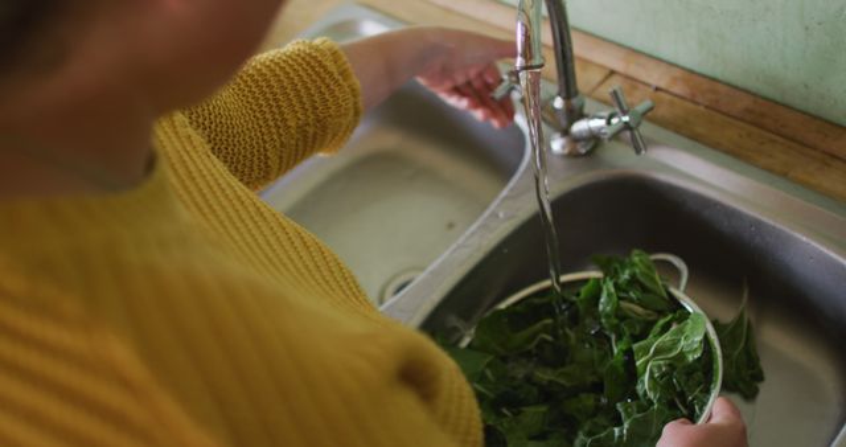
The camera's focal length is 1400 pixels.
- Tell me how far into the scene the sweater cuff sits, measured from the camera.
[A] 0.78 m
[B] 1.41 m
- B
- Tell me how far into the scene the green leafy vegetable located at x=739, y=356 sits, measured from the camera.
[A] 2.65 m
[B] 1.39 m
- B
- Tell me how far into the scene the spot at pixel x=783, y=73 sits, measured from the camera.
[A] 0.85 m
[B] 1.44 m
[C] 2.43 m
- B
